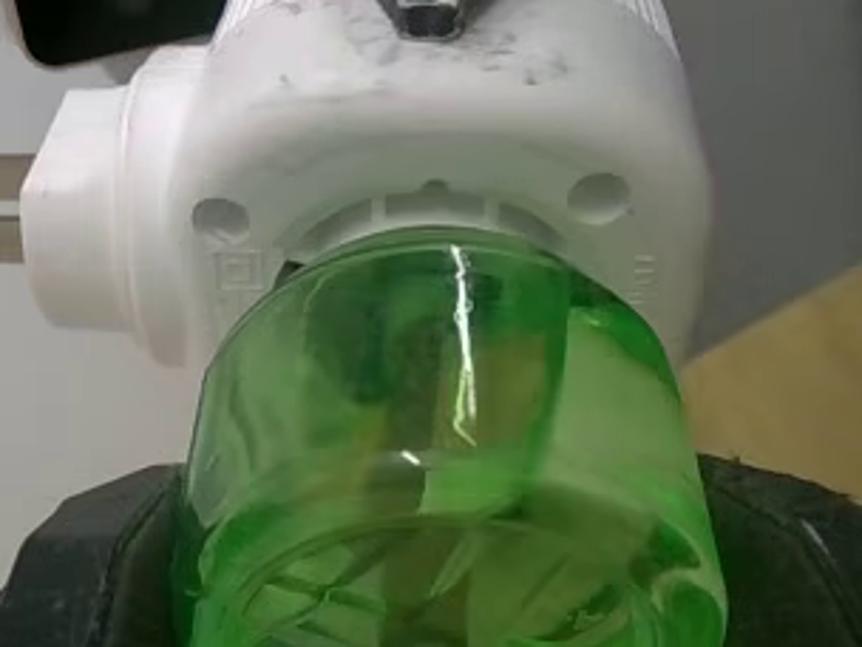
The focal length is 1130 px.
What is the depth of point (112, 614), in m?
0.07
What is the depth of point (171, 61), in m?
0.12
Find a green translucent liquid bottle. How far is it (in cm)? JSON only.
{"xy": [449, 566], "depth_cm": 8.1}
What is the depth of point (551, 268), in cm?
9.0
